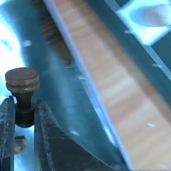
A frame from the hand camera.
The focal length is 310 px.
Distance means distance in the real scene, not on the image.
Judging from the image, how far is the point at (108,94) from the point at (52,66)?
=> around 5.6 cm
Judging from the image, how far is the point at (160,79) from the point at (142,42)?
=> around 3.4 cm
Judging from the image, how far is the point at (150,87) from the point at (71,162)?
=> around 21.7 cm
